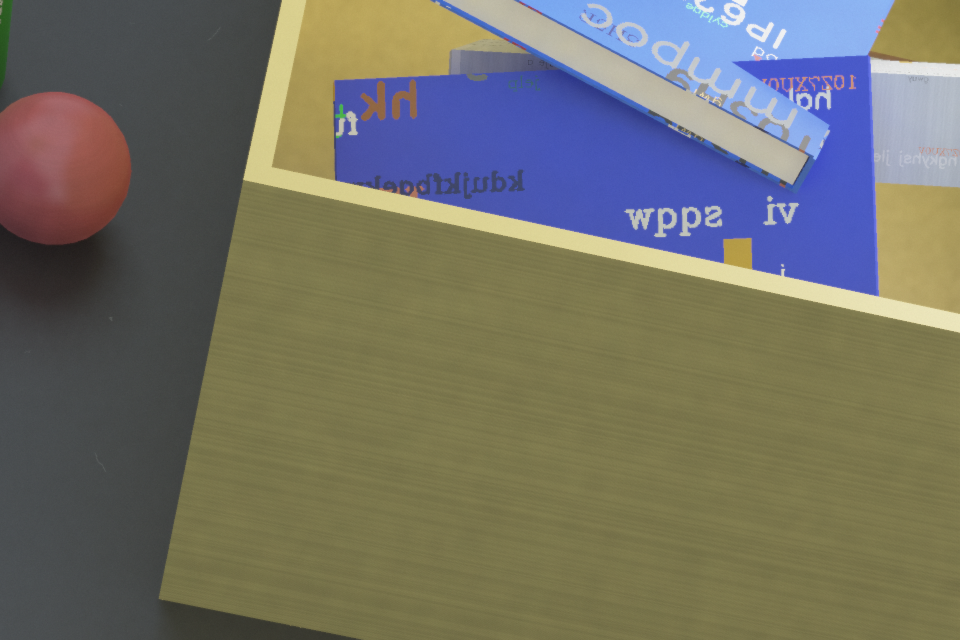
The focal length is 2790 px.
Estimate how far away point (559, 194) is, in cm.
91.4
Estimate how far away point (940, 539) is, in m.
0.889
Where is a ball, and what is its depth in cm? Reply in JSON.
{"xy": [60, 168], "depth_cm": 100.8}
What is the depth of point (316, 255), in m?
0.815
